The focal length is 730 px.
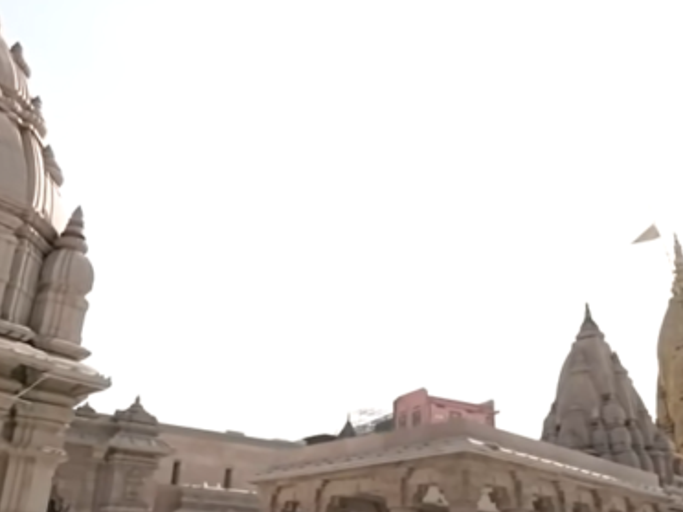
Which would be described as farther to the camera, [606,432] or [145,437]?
[606,432]

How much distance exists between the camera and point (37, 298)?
11580 millimetres

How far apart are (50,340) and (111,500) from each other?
955 cm

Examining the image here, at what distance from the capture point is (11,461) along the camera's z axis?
389 inches

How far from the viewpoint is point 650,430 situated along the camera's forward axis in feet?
82.2

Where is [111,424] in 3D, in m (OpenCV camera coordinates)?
(-5.99, 4.63, 20.19)

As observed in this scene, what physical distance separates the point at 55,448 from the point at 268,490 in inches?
239

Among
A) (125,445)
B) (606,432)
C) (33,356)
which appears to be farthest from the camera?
(606,432)

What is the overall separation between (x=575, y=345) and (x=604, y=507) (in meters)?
11.8

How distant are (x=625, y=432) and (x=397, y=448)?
14.0m

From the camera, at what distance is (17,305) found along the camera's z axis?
11160 mm

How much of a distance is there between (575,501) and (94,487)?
12173mm

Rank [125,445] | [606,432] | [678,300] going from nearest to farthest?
[125,445] < [606,432] < [678,300]

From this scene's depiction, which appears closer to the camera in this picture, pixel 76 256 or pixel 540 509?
pixel 76 256

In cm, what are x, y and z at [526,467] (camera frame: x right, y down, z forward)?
(358, 405, 1329)

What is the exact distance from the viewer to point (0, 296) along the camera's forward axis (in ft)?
36.1

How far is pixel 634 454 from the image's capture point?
23.4 meters

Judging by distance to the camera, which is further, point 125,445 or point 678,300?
point 678,300

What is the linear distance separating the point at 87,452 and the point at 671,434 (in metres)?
24.6

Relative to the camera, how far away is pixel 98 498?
19.2m

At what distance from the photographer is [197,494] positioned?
2172 cm

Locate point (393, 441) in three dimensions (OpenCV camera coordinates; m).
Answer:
(1.08, 3.56, 13.61)

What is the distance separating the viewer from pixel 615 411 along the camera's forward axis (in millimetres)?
24539
